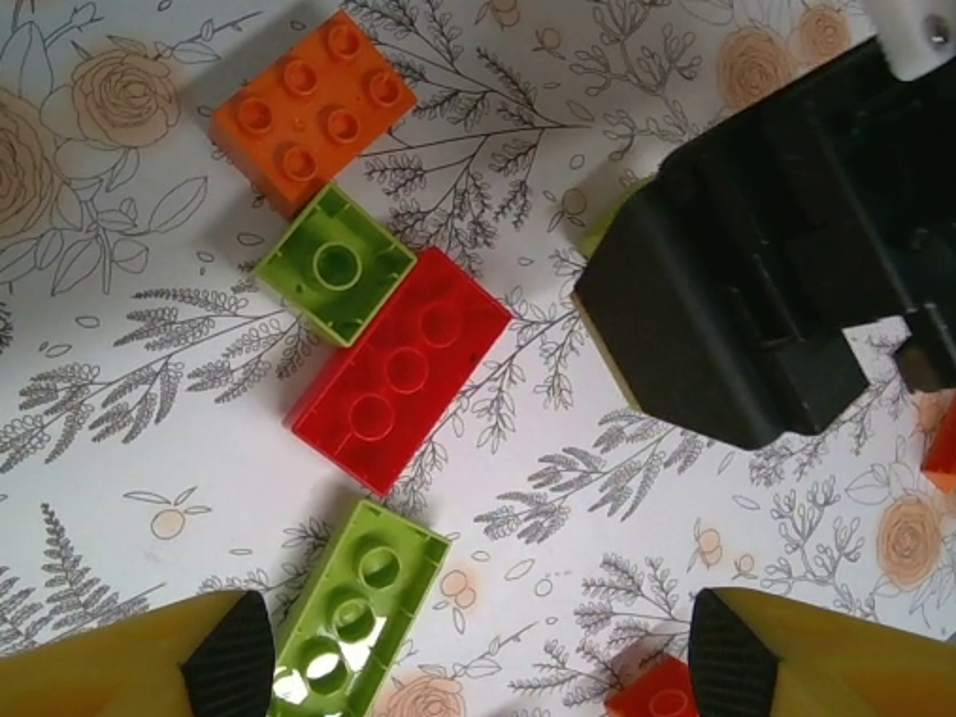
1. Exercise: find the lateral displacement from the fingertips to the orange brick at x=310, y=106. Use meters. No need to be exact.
That's 0.04m to the left.
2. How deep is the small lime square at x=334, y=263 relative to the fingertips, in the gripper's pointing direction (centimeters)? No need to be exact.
Estimated 12cm.
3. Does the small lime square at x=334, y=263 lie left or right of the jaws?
My answer: left.
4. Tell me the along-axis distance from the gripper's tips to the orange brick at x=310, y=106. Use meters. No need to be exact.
0.13m in the pointing direction.
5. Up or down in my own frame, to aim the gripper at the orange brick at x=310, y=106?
Shift up.
